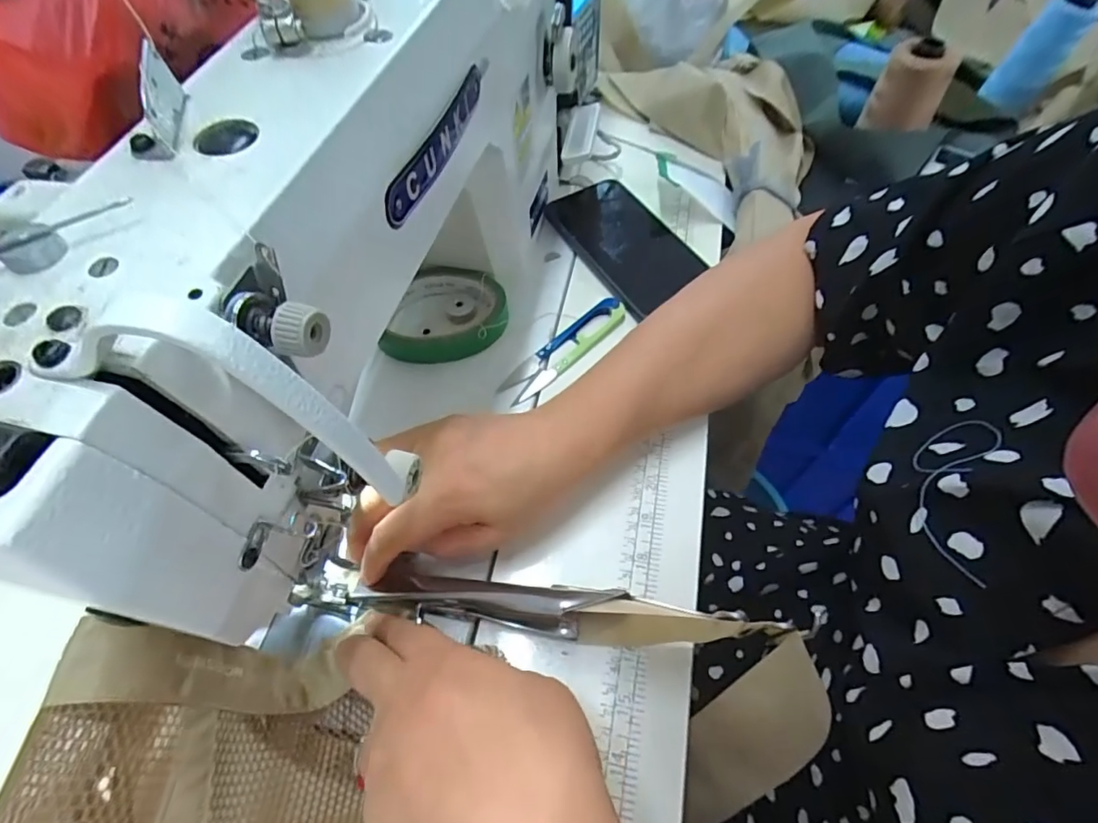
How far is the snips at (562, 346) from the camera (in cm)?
39.6
